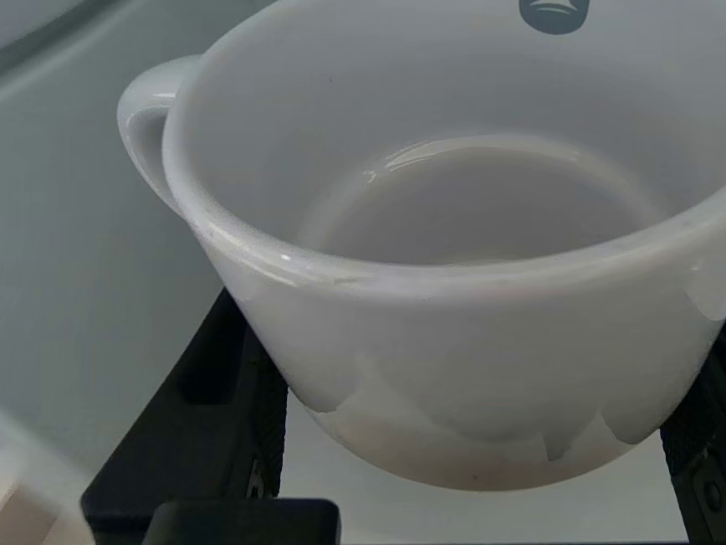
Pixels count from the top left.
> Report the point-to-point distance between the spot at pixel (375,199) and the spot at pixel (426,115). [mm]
About 21 mm
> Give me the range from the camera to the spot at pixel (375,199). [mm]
About 119 mm
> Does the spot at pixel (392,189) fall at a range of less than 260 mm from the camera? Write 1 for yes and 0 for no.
1
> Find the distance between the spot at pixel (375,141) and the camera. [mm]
About 116 mm
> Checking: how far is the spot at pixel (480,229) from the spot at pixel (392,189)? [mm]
About 22 mm
